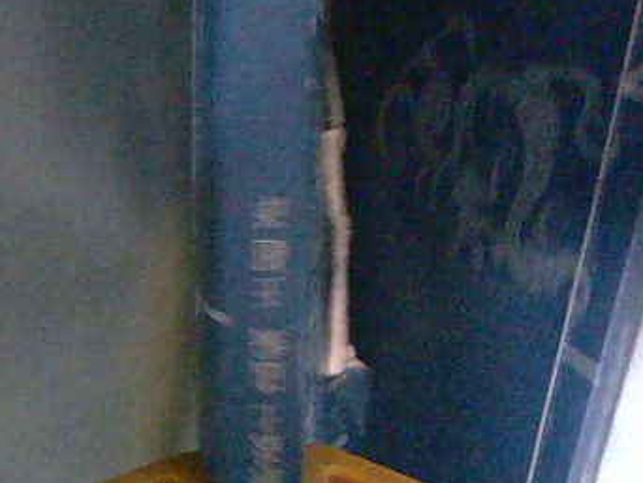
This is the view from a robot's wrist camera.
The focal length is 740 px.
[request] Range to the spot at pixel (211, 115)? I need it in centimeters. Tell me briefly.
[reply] 6.5 cm from the camera.
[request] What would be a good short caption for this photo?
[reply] A blurry close-up of a blue spine with pale lettering next to a dark blue panel with a faint swirling design.
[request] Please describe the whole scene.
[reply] A blue spine with worn, pale lettering stands upright near the middle, with a ragged pale strip along its right side. To its right is a dark blue surface with a faint swirling pattern and a thin light line near its edge, and to its left is a plain grey-green area. Something orange-yellow shows at the bottom, and the picture is grainy and blurred.
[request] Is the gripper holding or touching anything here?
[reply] Orange-yellow parts that may be the gripper's show at the bottom edge, close to the lower end of the blue spine, but it isn't clear whether they are gripping it.
